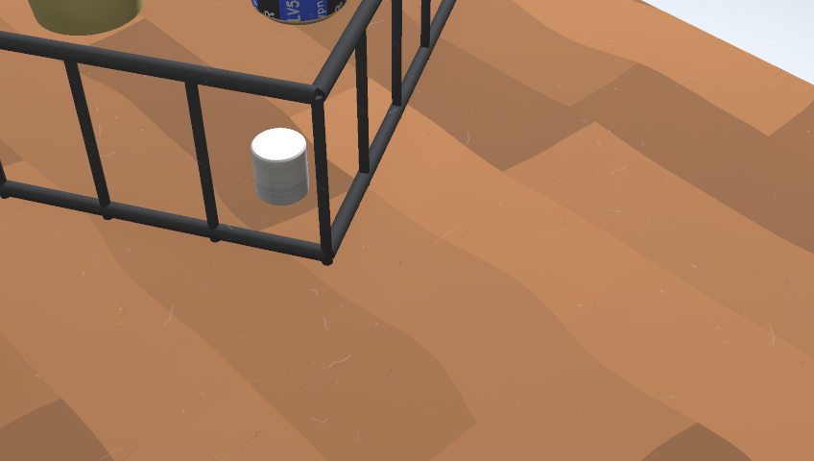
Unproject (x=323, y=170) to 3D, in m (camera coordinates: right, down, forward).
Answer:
(-0.032, -0.023, 0.414)

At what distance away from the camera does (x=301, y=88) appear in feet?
1.28

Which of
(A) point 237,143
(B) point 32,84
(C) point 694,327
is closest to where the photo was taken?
(C) point 694,327

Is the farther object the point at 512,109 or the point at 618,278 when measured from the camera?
the point at 512,109

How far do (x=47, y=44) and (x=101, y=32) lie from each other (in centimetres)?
17.0

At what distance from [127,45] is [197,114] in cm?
17.5

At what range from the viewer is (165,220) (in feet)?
1.50

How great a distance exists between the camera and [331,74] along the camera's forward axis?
398mm

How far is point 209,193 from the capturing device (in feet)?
1.45

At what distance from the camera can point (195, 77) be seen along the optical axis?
1.309 feet

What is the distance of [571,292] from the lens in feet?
1.44

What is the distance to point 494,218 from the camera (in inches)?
18.54

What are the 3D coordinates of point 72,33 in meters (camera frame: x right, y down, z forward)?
(-0.176, -0.104, 0.572)

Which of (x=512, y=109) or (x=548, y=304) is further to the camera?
(x=512, y=109)

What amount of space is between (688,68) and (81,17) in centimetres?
31.4

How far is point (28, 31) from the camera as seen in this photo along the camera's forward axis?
1.890 ft

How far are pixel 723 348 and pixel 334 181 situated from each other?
18.2cm
